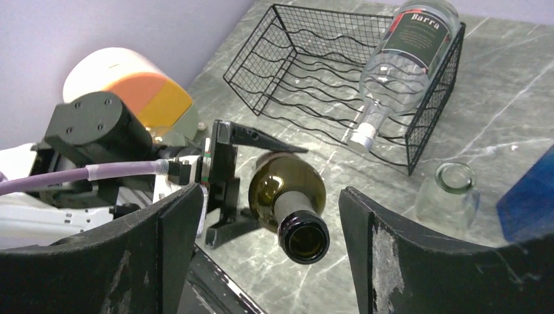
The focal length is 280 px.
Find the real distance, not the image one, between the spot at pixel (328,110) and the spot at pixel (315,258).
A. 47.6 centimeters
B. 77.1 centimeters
A. 47.6 centimeters

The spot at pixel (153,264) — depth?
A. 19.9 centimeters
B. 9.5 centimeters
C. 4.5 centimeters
B. 9.5 centimeters

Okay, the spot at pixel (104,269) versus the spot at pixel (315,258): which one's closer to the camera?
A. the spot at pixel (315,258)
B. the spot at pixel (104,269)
B. the spot at pixel (104,269)

